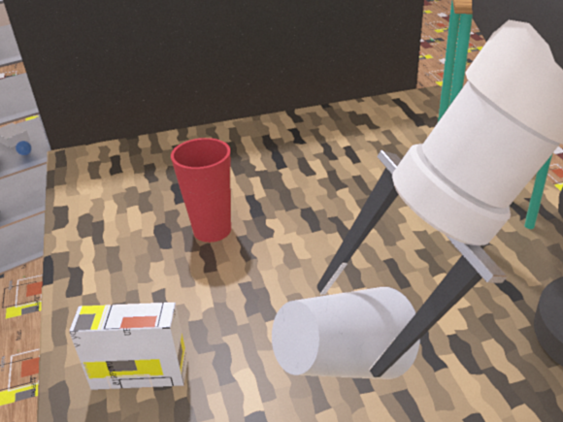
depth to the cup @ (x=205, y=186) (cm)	69.5
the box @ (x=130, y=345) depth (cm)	55.0
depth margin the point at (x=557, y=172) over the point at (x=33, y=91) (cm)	97.4
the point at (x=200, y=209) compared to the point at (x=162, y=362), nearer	point at (x=162, y=362)
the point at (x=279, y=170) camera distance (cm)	87.5
